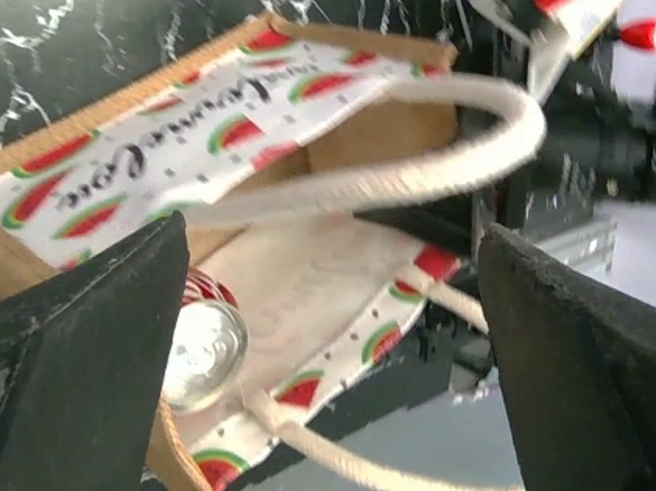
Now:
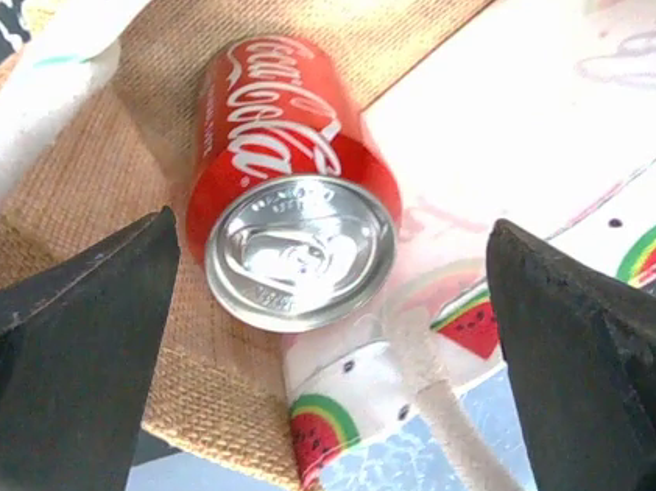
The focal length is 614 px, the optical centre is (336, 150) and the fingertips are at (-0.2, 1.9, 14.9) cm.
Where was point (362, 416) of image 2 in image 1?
[240, 451]
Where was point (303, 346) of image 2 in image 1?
[188, 424]
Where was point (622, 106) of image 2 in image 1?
[345, 281]
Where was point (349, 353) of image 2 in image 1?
[218, 424]
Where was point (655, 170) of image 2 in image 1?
[367, 309]
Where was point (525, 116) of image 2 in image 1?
[289, 288]
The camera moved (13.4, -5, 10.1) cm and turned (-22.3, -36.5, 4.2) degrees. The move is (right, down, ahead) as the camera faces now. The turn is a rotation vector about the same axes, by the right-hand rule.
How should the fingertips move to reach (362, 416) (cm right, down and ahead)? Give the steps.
In image 1: (240, 451)
Lens distortion: small
Corrected for the turn = (240, 451) rotated by (22.3, 36.5, -4.2) degrees = (665, 193)
Parallax in x = 665 - 362 = 303 px
Pixels from centre = 665 - 336 = 329 px
Depth = (focal length × move right - pixels from centre × move ahead) / parallax = (614 × 13.4 - 329 × 10.1) / 303 = (8227.6 - 3322.9) / 303 = 4904.7 / 303 = 16.2 cm
Right of the camera = (x - centre x) × depth / focal length = (362 - 336) × 16.2 / 614 = 0.7 cm
Down from the camera = (y - centre y) × depth / focal length = (416 - 150) × 16.2 / 614 = 7.0 cm
Offset = (right, down, depth) - fingertips = (0.7, 7.0, 16.2) - (-0.2, 1.9, 14.9) = (0.9, 5.1, 1.3) cm
Would the fingertips close on that exact spot? no
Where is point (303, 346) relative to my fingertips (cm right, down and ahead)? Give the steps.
In image 1: (188, 424)
Lens distortion: small
Corrected for the turn = (188, 424) rotated by (22.3, 36.5, -4.2) degrees = (608, 165)
Parallax in x = 608 - 303 = 305 px
Pixels from centre = 608 - 336 = 272 px
Depth = (focal length × move right - pixels from centre × move ahead) / parallax = (614 × 13.4 - 272 × 10.1) / 305 = (8227.6 - 2747.2) / 305 = 5480.4 / 305 = 18.0 cm
Right of the camera = (x - centre x) × depth / focal length = (303 - 336) × 18.0 / 614 = -1.0 cm
Down from the camera = (y - centre y) × depth / focal length = (346 - 150) × 18.0 / 614 = 5.7 cm
Offset = (right, down, depth) - fingertips = (-1.0, 5.7, 18.0) - (-0.2, 1.9, 14.9) = (-0.8, 3.8, 3.1) cm
Would the fingertips close on that exact spot? no
